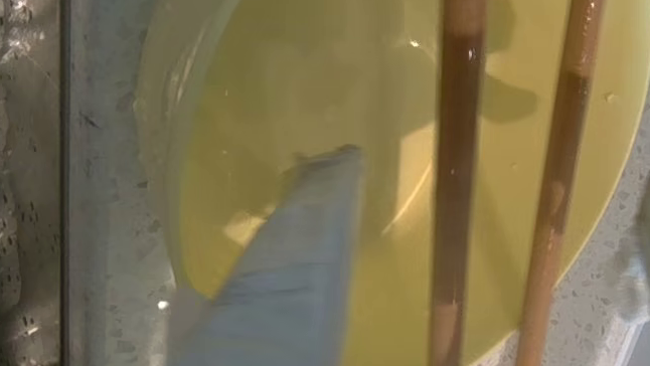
**So how far is the spot at (96, 310) from the pale-yellow bowl near (265, 106)?**
6.4 cm

**Estimate how far from the lens the pale-yellow bowl near (265, 106) is.**
16.2 cm

**What's the range from the camera to the spot at (142, 269)?**
16.6 cm

**Looking at this photo, what's the depth of the spot at (390, 34)?**
17.0 cm

**How far is the spot at (96, 310) from me, looking through this camera?**
16.6 cm

**Taking the spot at (88, 119) as the closer one, how much farther is the spot at (375, 118)?**
3.0 cm

**From this vantage point, how far off is the spot at (272, 10)?**
15.5 cm

